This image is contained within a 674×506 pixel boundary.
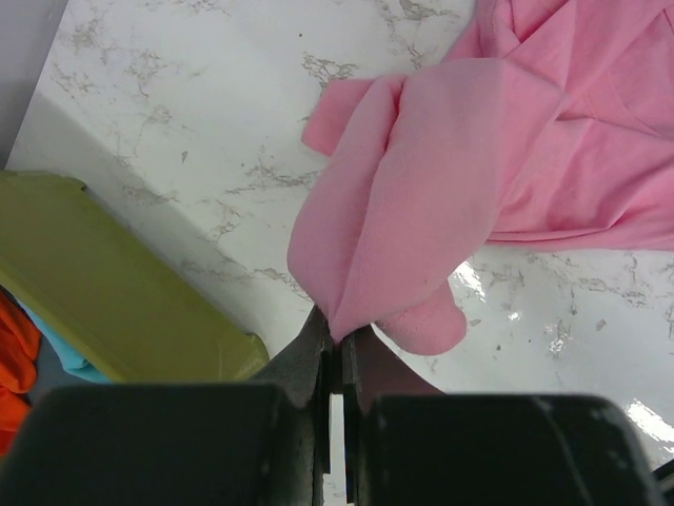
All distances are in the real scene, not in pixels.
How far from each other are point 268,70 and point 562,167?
0.838 ft

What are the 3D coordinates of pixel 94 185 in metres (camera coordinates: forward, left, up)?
(0.435, 0.264, 0.074)

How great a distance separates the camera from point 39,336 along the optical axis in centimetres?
41.6

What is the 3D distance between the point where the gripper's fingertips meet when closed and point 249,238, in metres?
0.278

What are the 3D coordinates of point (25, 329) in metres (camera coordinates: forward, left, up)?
(0.409, 0.317, -0.075)

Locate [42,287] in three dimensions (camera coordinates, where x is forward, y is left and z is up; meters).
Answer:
(0.286, 0.210, -0.023)

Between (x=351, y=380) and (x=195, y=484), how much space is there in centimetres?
5.0

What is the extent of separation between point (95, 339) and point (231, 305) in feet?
0.531

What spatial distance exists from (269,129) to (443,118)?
23.4 cm

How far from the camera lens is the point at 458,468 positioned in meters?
0.030

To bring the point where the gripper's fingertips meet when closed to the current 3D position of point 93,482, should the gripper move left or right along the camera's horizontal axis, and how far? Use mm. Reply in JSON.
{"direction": "left", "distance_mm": 17}

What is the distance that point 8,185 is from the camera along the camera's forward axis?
352 mm

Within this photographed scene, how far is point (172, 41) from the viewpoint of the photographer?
1.224ft

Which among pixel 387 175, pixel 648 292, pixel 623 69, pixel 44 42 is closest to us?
pixel 387 175

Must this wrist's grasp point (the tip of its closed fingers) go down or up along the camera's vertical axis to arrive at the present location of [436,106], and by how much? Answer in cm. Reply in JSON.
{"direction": "up", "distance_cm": 8.4}

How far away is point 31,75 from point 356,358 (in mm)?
500

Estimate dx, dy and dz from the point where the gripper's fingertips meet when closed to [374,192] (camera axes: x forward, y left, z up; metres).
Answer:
(-0.012, -0.012, 0.039)

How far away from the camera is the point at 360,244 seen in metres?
0.125

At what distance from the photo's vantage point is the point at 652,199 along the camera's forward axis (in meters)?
0.294

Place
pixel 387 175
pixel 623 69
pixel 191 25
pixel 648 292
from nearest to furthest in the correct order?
pixel 387 175, pixel 623 69, pixel 648 292, pixel 191 25

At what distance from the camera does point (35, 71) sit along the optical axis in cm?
41.5

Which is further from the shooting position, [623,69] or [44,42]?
[44,42]

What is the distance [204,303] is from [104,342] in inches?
5.15

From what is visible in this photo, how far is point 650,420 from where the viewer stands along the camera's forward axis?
36.6 centimetres

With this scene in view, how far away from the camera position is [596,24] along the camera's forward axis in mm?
294

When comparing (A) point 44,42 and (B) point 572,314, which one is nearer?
(B) point 572,314

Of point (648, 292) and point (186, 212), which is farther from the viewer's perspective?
point (186, 212)
